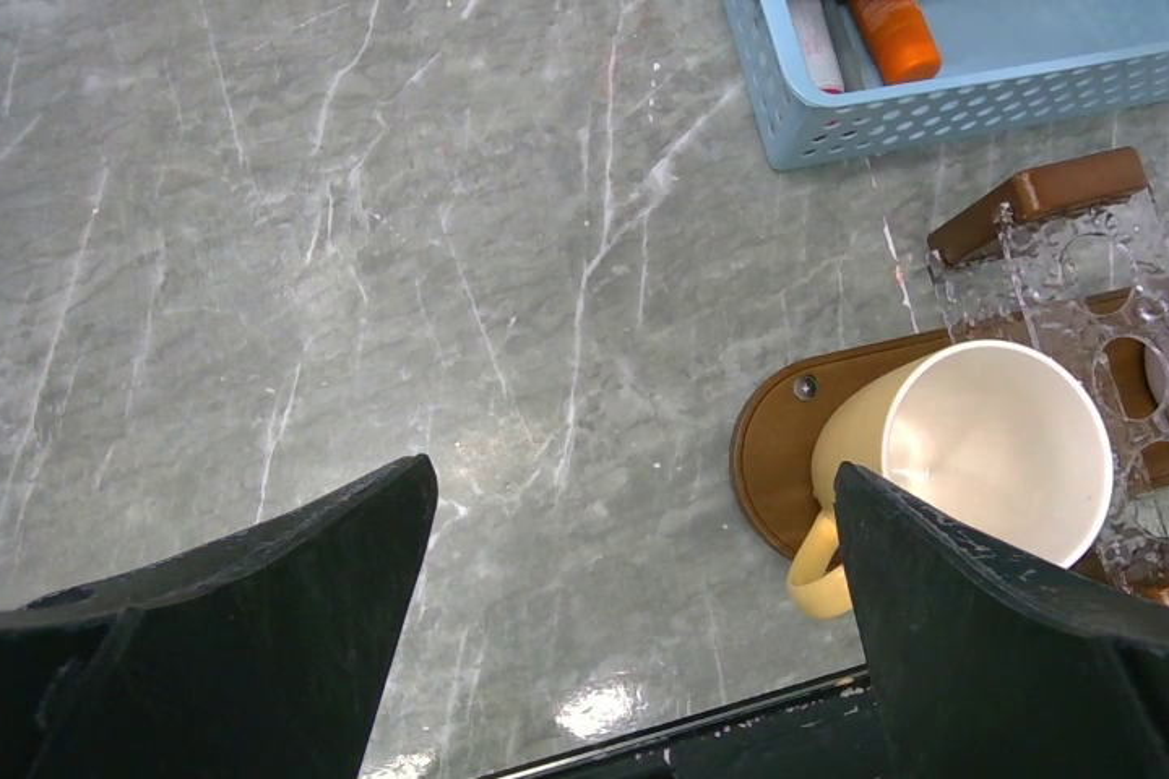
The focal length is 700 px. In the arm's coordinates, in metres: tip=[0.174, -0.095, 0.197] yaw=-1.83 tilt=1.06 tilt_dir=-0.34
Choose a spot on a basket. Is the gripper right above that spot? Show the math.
Basket: at (1134, 64)
Going straight down, the gripper lands at: (588, 496)
Gap right in the image ≈ 0.238 m
Gap up in the image ≈ 0.196 m
Image right, in the arm's axes = (cos(yaw), sin(yaw)) = (cos(-1.83), sin(-1.83)) = (-0.256, -0.967)
Image up, in the arm's axes = (-sin(yaw), cos(yaw)) = (0.967, -0.256)
Move = gap right · image right + gap up · image up = 0.238 · (-0.256, -0.967) + 0.196 · (0.967, -0.256) = (0.129, -0.280) m
New position = tip + move = (0.174, -0.095) + (0.129, -0.280) = (0.303, -0.375) m
Distance to move = √(0.129² + (-0.280)²) = 0.308 m
Lined up (within 0.02 m)? 0.308 ≥ 0.02, so no
